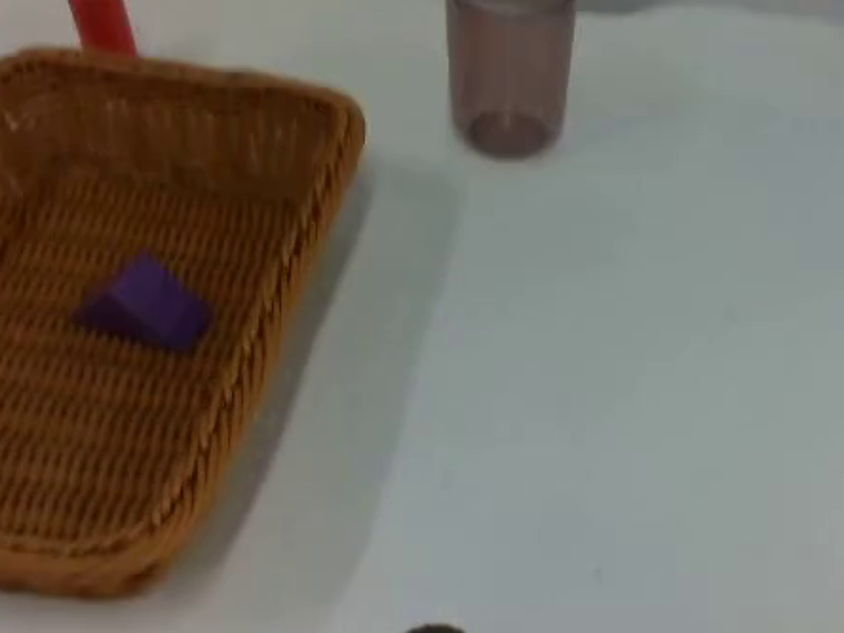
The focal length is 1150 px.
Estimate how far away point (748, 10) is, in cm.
77.1
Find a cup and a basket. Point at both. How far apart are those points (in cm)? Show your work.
Cup: at (510, 50), depth ≈ 58.4 cm
Basket: at (40, 419), depth ≈ 49.6 cm
Difference across the image ≈ 27.0 cm
Depth difference = 58.4 − 49.6 = 8.8 cm
Distance = √(difference across the image² + depth difference²) = √(27.0² + 8.8²) = 28.4 cm
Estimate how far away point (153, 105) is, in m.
0.57
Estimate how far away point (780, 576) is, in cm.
46.7
